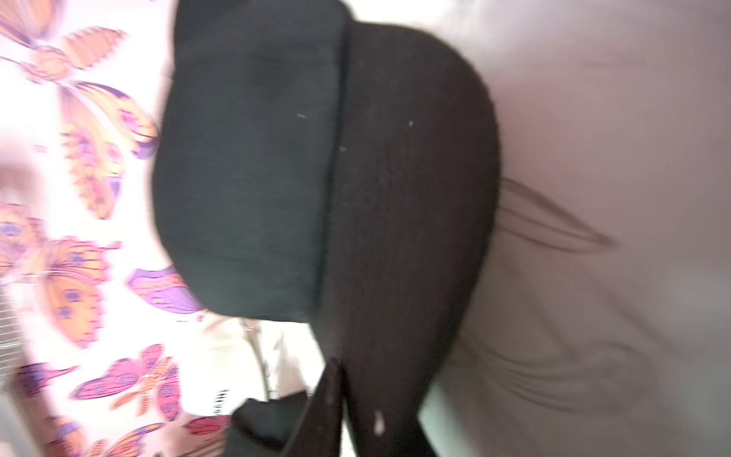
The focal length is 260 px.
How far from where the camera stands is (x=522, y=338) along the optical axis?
0.229 feet

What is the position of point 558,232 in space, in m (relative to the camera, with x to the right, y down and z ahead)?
(0.048, 0.002, 0.062)

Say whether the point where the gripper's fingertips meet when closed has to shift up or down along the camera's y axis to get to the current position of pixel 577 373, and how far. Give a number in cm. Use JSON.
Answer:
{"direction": "up", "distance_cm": 1.8}

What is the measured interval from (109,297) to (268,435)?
479 mm

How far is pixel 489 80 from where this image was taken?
73mm

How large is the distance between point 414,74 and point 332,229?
65 millimetres

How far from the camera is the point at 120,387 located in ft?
1.848

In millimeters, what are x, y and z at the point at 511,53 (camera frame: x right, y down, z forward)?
(40, -42, 68)

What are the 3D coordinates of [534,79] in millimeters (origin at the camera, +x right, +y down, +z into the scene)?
(44, -34, 64)

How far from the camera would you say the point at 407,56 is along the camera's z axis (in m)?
0.086

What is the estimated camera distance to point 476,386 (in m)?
0.083

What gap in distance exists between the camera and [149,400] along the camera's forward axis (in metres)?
0.612

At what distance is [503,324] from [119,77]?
537mm

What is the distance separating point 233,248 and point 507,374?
12.9 centimetres

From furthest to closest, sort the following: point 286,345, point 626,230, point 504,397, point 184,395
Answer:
1. point 184,395
2. point 286,345
3. point 504,397
4. point 626,230

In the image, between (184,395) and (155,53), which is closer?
(155,53)

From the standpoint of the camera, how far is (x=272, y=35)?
4.92 inches

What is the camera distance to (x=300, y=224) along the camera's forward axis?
0.125m

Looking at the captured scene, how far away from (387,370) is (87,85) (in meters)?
0.529

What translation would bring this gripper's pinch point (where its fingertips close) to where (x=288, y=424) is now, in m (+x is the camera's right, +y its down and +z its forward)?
(-0.057, 0.099, 0.111)

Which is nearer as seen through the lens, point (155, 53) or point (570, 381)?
point (570, 381)

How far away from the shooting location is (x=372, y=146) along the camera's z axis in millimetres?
95

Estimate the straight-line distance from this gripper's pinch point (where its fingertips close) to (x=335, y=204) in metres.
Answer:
0.063

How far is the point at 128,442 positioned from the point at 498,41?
99.0 cm

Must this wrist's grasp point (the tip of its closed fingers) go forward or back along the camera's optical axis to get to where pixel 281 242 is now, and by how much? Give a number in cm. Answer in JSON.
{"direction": "forward", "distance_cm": 3.4}

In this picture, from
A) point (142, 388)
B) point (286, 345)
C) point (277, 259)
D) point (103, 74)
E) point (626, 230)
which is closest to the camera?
point (626, 230)

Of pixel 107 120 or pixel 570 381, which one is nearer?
pixel 570 381
